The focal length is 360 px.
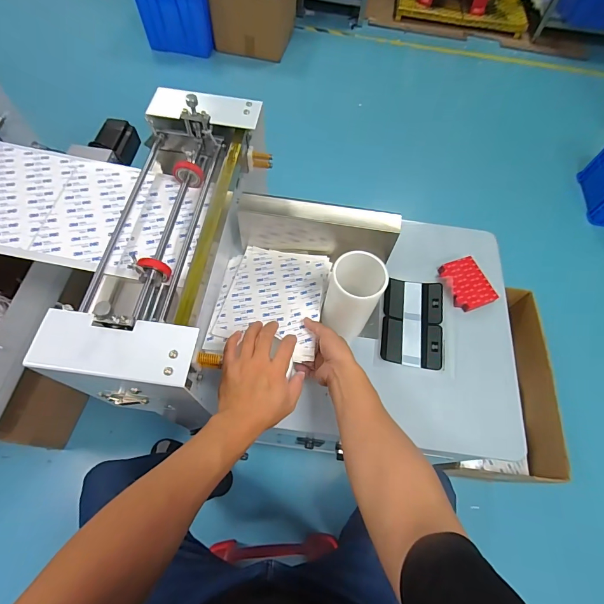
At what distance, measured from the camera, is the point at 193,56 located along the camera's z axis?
200.7 centimetres

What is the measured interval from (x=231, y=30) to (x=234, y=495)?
2.24 metres

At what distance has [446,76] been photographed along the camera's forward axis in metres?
2.22

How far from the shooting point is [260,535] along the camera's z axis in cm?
105.2

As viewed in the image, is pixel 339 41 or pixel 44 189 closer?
pixel 44 189

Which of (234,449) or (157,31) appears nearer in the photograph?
(234,449)

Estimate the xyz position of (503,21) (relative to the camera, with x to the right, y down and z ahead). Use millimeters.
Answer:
(1193, -1659, 2110)

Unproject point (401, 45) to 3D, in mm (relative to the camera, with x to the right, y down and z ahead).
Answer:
(615, -1585, 2206)

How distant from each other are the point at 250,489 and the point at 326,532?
25.5 cm

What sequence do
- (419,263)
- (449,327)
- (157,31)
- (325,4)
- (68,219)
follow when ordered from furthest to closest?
(325,4) → (157,31) → (419,263) → (449,327) → (68,219)

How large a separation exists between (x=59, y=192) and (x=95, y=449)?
926 millimetres

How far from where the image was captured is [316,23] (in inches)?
85.76

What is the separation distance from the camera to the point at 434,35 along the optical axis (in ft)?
7.17

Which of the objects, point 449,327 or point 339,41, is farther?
point 339,41

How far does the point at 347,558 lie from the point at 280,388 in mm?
308

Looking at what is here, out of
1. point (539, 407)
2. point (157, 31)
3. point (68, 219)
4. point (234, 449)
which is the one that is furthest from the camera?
point (157, 31)

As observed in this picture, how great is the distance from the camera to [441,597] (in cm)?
27.9

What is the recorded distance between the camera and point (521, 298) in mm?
1055

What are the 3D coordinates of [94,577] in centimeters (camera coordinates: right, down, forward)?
(-15.0, 19.9, 25.8)

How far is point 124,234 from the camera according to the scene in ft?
1.82

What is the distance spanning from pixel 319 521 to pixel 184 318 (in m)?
0.90

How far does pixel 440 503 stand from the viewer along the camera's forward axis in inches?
14.48

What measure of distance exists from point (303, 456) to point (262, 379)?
759mm
